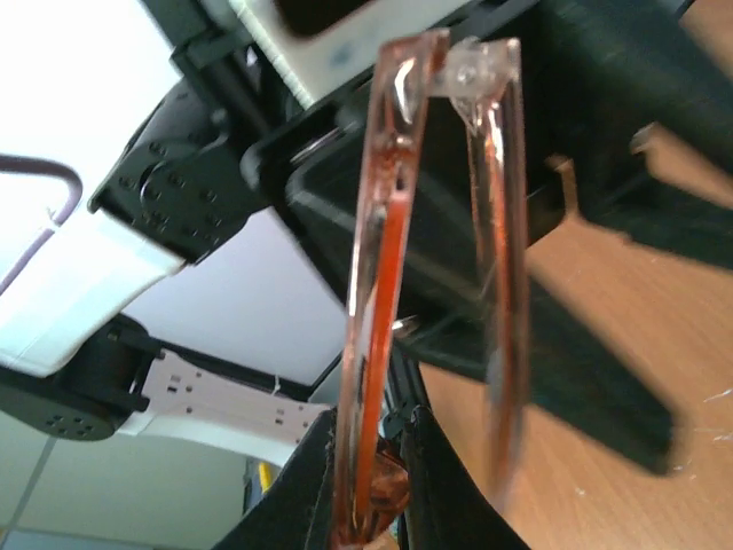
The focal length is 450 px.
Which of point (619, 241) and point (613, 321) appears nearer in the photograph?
point (613, 321)

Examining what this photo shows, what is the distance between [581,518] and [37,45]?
70.3cm

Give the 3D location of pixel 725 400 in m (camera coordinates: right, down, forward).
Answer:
(0.257, 0.091, 0.317)

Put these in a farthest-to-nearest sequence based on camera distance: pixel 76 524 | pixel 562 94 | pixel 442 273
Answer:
pixel 76 524
pixel 562 94
pixel 442 273

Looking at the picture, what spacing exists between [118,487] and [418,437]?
1.209 metres

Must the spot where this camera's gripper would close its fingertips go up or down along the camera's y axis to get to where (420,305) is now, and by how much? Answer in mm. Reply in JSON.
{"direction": "up", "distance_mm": 24}

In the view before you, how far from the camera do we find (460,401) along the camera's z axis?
1.776 ft

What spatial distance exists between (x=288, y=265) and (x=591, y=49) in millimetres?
646

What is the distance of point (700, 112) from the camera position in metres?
0.078

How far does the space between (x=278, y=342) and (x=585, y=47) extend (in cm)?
76.9

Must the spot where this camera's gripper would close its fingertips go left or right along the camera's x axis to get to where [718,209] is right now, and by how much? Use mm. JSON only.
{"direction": "right", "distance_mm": 73}

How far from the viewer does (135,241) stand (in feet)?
0.726

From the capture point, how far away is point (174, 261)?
0.230 meters

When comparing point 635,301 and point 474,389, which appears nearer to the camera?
point 635,301

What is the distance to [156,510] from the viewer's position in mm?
1106

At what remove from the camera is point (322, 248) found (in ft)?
0.337

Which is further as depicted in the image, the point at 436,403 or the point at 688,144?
the point at 436,403

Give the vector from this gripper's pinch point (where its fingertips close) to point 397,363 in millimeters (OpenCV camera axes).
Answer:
(46, 104, 581)

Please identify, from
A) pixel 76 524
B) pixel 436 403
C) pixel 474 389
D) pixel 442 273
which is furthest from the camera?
pixel 76 524

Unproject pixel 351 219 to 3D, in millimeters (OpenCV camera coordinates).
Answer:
(-3, -10, 85)

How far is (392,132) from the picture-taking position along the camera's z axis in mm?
63

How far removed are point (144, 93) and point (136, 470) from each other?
85.3 cm

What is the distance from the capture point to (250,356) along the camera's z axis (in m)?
0.825

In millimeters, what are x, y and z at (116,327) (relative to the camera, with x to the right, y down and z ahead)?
(-210, 45, 373)

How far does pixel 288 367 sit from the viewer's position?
0.857 meters

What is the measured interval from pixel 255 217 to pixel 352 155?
0.584 m

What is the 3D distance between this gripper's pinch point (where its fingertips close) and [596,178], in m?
0.084
